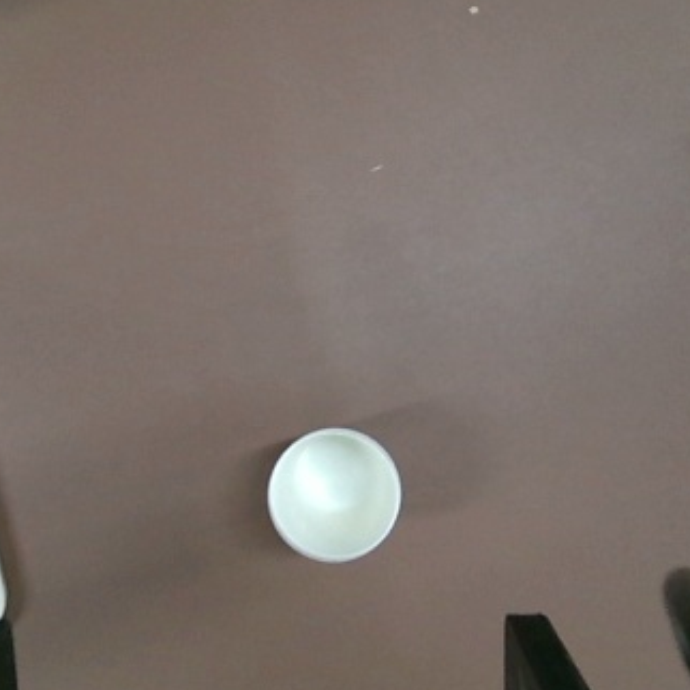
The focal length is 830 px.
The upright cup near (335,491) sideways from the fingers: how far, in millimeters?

right: 27 millimeters

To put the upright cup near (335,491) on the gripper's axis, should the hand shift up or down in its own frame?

down

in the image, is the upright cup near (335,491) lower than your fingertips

no

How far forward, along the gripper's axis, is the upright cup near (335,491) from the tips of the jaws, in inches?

about 12.9 inches

